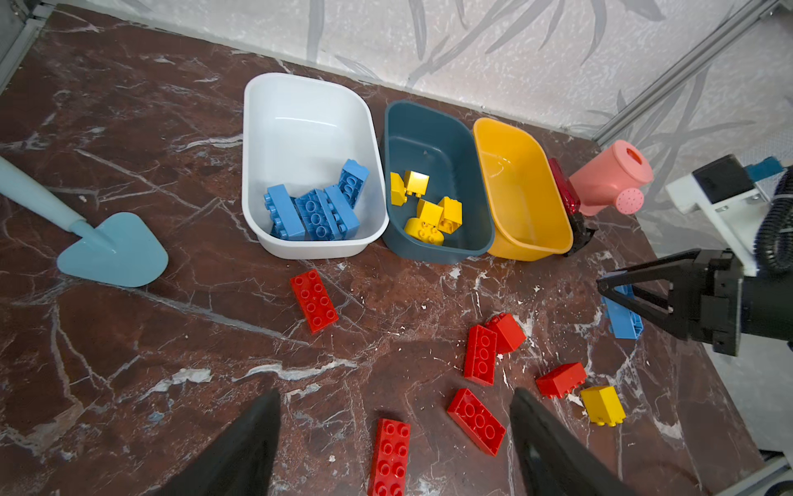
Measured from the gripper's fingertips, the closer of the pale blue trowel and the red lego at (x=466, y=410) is the red lego.
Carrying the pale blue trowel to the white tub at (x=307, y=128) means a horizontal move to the right in the frame.
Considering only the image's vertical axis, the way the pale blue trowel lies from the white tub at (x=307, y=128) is down.
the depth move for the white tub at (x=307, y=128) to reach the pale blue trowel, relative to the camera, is closer
